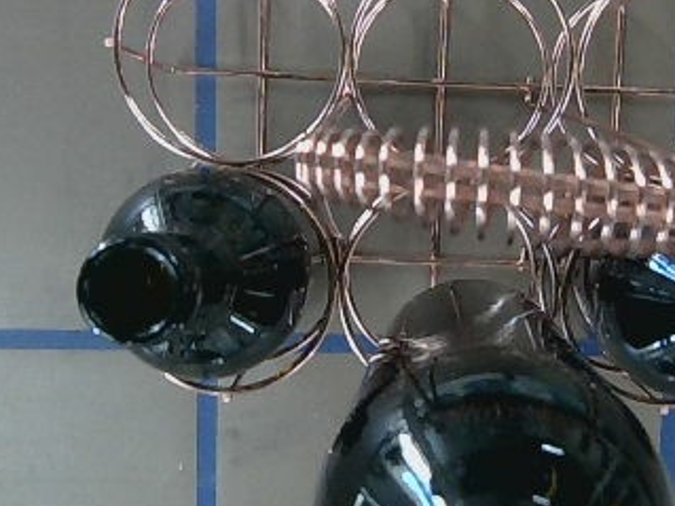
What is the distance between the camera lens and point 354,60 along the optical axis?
47.7 centimetres

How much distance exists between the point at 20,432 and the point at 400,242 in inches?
8.44

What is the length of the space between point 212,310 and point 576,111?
0.805 feet

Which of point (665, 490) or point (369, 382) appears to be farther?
point (369, 382)

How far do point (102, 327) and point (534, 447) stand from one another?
0.11m

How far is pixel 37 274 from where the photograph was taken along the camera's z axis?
502 millimetres

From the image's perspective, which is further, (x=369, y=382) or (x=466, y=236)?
(x=466, y=236)

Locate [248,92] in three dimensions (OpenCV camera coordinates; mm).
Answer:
(-43, -79, 486)

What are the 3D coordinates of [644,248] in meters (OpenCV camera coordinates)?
(0.056, -0.001, 0.173)

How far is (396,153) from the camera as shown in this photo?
0.17 meters

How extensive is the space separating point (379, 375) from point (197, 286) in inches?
2.12

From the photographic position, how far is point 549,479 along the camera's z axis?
0.557ft

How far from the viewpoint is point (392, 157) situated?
17.2 cm

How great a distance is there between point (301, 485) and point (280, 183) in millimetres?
196

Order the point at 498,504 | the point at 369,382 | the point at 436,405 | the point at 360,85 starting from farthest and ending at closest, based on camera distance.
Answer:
the point at 360,85, the point at 369,382, the point at 436,405, the point at 498,504

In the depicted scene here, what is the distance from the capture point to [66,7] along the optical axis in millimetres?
487

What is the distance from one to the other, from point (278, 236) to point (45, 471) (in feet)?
0.83

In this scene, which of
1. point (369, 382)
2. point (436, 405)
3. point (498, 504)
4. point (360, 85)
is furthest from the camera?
point (360, 85)

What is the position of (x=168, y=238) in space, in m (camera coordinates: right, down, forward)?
(-0.042, -0.004, 0.252)

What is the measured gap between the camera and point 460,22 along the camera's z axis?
478 millimetres

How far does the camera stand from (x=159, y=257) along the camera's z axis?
24.0 cm

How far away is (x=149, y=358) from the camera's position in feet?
1.11
